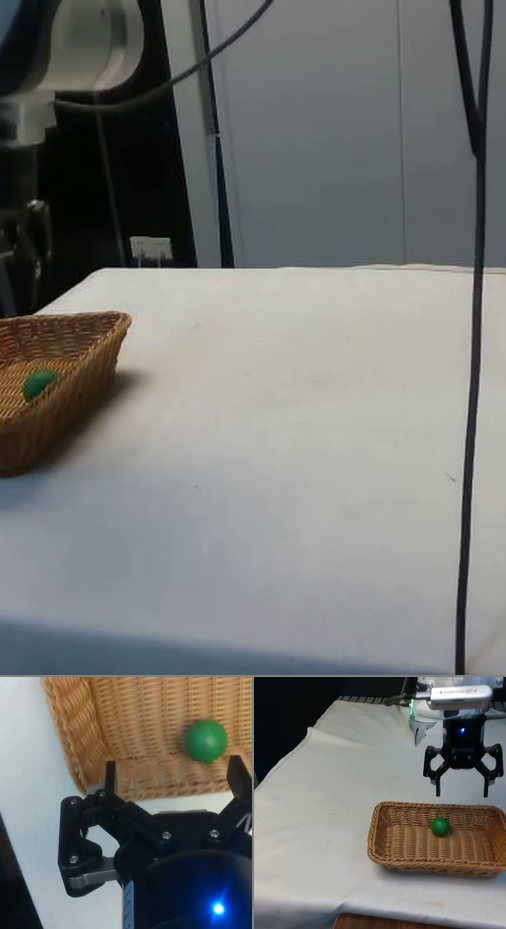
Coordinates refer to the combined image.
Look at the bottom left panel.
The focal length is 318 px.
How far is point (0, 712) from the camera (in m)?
0.377
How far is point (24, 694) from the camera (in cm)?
36.2
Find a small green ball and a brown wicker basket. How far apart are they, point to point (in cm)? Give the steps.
Small green ball: pixel (205, 741), depth ≈ 33.4 cm
Brown wicker basket: pixel (74, 724), depth ≈ 32.3 cm
Difference in the image plane ≈ 13.5 cm
Depth difference = 33.4 - 32.3 = 1.1 cm
Straight-line distance = √(difference in the image plane² + depth difference²) = √(13.5² + 1.1²) = 13.5 cm
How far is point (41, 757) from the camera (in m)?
0.401
